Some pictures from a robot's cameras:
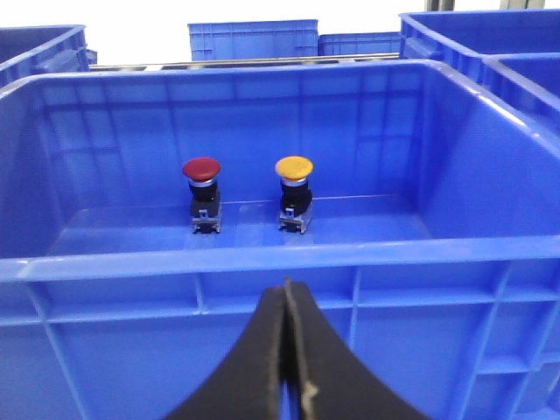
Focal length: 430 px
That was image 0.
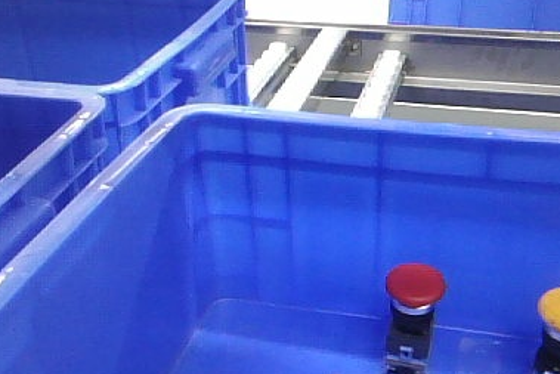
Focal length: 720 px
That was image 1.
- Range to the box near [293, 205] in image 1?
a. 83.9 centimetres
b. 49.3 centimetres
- b.
